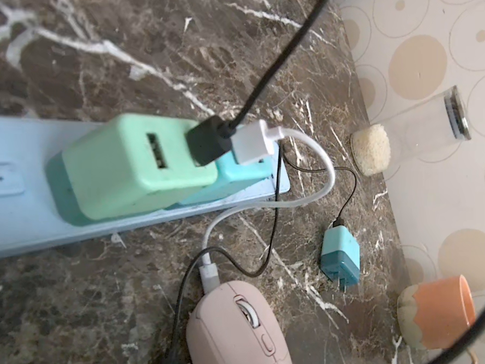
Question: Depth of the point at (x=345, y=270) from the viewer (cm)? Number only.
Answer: 33.8

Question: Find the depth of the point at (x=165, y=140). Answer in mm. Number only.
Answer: 146

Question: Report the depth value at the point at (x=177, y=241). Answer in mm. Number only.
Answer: 232

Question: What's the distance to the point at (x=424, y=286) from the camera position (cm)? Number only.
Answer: 46.0

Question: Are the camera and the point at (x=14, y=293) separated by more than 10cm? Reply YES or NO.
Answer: YES

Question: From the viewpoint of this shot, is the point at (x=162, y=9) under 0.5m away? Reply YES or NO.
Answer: YES

